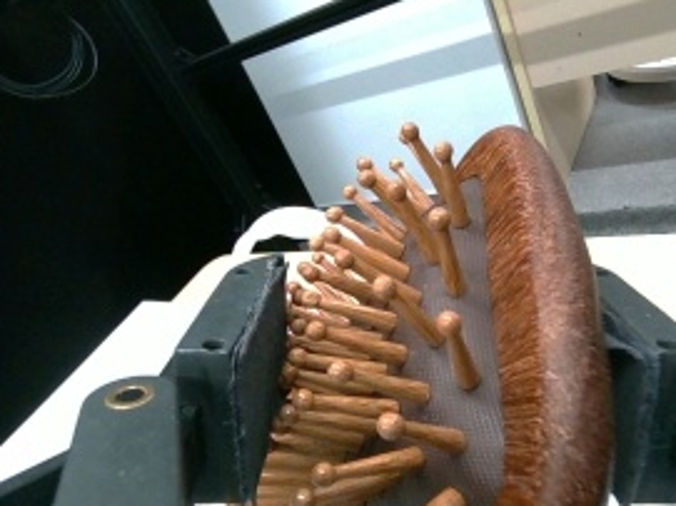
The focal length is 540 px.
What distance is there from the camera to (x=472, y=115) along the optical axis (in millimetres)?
1374

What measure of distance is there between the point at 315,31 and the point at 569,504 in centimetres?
110.1

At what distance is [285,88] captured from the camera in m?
1.577

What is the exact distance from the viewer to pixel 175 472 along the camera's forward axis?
0.060 meters

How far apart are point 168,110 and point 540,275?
1.506 meters

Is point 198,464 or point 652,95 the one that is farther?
point 652,95

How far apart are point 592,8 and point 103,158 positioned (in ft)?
3.854

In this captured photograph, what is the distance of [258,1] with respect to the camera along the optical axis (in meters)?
1.428

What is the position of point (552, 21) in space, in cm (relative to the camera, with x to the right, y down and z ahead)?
(47.1, -50.9, 116.7)

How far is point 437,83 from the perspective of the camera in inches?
53.53

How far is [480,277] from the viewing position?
0.308 ft

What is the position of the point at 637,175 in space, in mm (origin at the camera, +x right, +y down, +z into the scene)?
(765, -198, 1341)

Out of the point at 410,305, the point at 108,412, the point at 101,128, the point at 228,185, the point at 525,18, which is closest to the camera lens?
the point at 108,412

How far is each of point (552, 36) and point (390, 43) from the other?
385mm

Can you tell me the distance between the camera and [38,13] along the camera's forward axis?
1.278m

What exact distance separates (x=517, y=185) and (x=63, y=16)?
149.9 centimetres

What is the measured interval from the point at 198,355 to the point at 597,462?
55mm

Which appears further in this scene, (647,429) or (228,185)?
(228,185)

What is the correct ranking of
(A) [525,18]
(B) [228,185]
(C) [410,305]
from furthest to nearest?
(B) [228,185]
(A) [525,18]
(C) [410,305]

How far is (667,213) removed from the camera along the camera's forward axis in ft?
3.908

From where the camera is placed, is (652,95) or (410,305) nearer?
(410,305)

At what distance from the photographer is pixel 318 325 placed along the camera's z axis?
0.103 meters

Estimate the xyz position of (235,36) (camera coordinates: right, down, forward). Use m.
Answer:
(-0.280, -0.601, 1.530)
